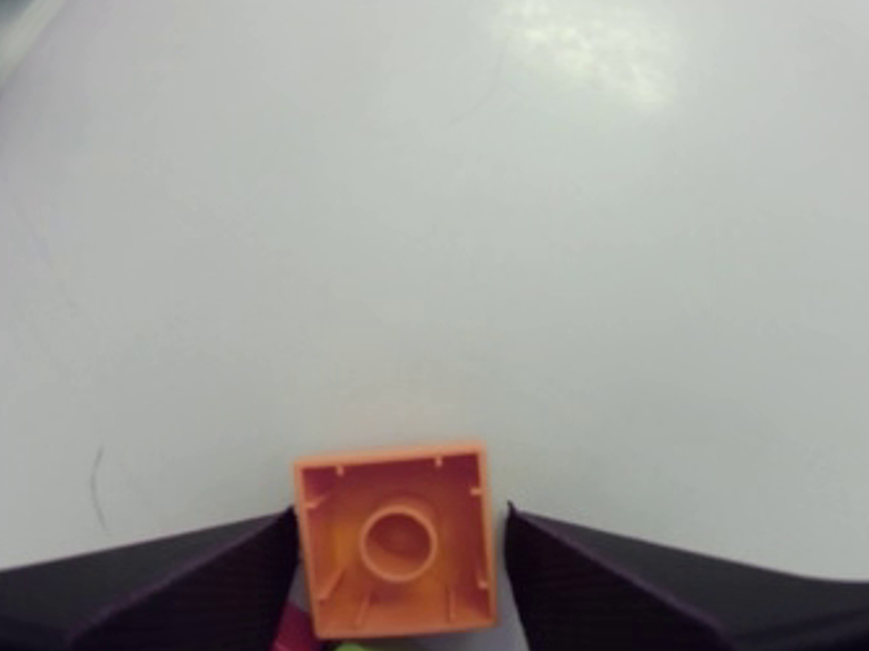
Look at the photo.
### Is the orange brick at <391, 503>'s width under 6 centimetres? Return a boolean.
true

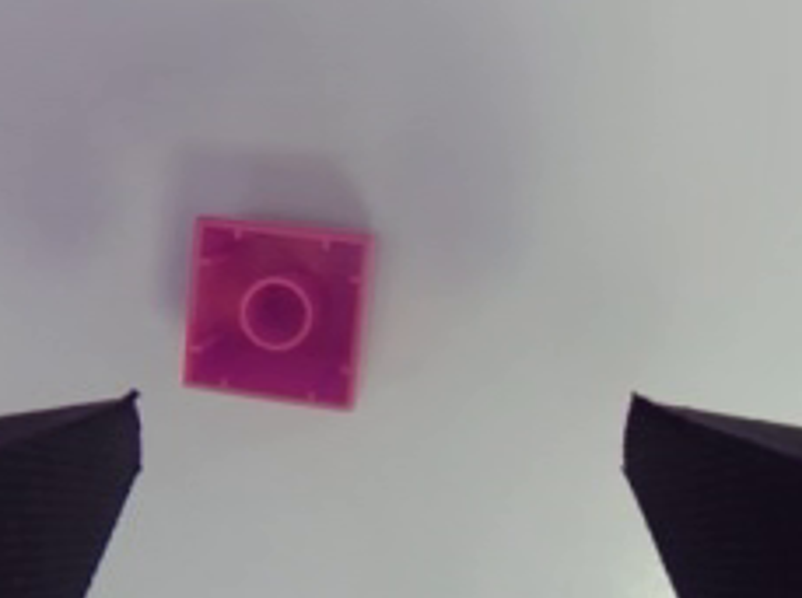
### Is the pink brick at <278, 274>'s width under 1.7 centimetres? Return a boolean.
false

